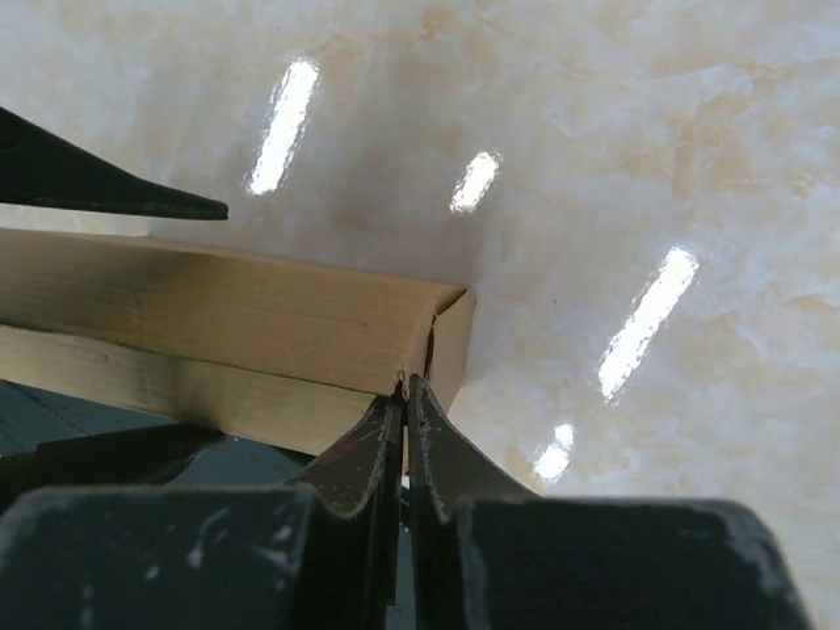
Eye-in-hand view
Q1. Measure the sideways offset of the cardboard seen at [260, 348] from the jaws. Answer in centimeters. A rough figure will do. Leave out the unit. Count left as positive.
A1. 4

